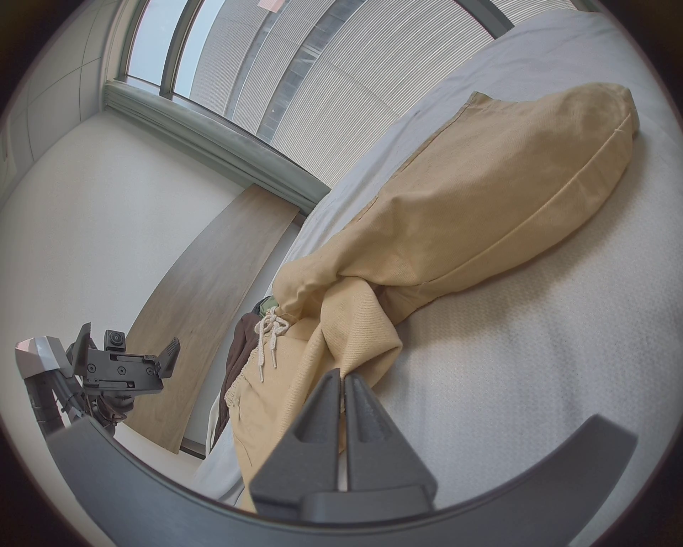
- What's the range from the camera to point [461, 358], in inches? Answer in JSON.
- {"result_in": 2.9}
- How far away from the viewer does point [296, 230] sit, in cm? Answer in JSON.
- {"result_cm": 125.1}
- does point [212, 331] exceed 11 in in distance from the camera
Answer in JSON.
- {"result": true}
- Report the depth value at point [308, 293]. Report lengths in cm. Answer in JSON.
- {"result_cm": 12.9}
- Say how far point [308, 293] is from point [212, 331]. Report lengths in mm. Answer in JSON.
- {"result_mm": 814}
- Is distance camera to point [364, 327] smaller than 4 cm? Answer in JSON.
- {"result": false}
